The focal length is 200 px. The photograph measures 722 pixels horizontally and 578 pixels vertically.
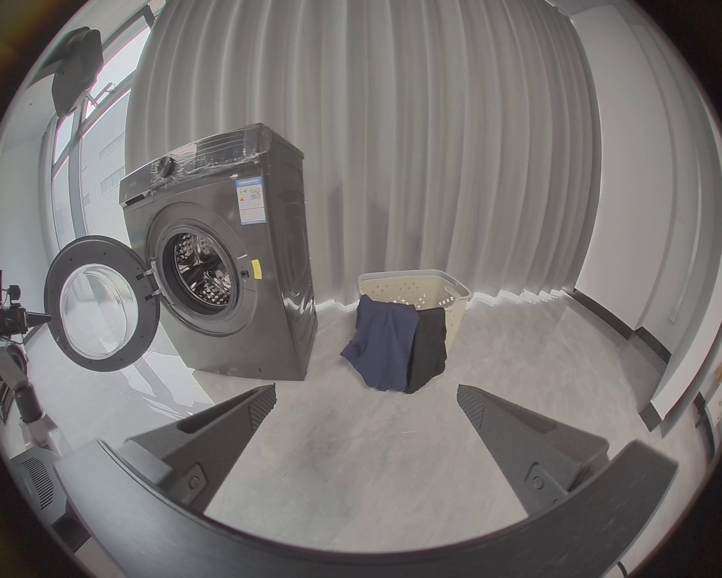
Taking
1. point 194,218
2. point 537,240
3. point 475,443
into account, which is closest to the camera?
point 194,218

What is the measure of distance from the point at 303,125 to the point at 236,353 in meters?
1.022

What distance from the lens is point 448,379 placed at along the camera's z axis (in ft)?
2.339

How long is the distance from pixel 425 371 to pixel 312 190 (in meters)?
0.943

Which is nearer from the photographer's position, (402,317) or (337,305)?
(402,317)

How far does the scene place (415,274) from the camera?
0.808m

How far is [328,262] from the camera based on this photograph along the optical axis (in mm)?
1128

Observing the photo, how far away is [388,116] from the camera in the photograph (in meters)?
0.722

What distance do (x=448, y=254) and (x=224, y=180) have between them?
1.089 metres

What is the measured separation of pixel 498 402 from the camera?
0.069 meters

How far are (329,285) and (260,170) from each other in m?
0.853

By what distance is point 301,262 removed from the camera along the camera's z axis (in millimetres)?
721

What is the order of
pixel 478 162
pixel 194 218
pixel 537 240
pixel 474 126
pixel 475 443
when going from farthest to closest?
1. pixel 537 240
2. pixel 478 162
3. pixel 474 126
4. pixel 475 443
5. pixel 194 218

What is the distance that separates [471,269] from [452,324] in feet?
2.134

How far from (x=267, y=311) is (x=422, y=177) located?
0.919 meters

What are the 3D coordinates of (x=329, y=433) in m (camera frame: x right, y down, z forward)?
(-0.104, 0.465, 0.534)

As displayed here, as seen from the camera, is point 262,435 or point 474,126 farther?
point 474,126

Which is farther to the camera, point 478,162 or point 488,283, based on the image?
point 488,283

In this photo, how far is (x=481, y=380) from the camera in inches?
27.03

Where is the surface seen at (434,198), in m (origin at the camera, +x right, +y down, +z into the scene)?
(0.374, -0.463, 0.916)

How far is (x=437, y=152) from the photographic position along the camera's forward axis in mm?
806

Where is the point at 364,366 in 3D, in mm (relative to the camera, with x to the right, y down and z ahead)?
(7, 250, 603)

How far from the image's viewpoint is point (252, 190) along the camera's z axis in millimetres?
389
